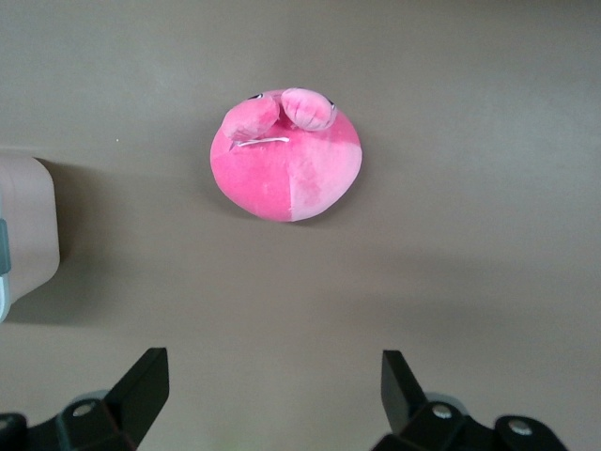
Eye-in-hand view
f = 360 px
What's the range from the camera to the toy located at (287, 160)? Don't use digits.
Three hundred eighty-three millimetres
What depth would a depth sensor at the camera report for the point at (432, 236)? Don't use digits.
Five hundred forty-four millimetres
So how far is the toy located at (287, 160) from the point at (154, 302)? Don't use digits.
Three hundred forty-two millimetres
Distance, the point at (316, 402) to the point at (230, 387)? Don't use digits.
One hundred forty-five millimetres
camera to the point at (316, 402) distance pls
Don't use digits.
Six hundred millimetres
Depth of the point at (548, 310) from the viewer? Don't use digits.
Five hundred sixty-five millimetres
